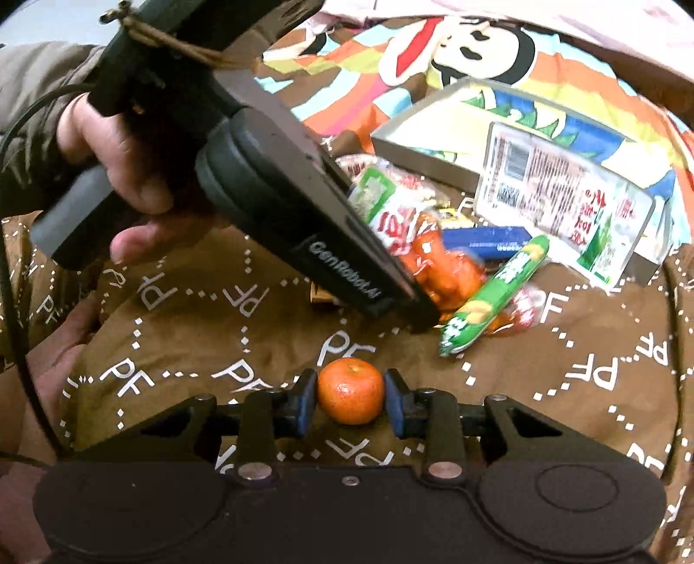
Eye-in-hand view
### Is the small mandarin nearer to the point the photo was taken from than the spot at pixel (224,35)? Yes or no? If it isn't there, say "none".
no

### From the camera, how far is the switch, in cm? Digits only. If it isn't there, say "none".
none

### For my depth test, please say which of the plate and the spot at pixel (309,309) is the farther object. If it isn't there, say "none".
none

